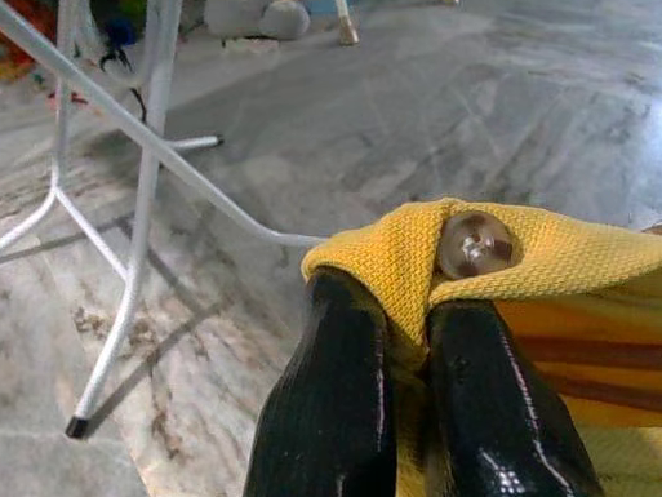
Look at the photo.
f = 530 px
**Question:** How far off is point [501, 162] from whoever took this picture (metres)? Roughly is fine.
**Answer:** ~1.26 m.

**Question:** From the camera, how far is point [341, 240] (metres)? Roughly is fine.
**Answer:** ~0.09 m.

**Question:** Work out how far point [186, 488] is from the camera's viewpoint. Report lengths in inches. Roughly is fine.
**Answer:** ~30 in.

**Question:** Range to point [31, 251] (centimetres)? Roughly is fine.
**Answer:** ~114 cm.

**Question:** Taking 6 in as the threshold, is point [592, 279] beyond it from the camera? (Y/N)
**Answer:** N.

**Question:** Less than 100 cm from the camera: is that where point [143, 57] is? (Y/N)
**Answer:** Y.

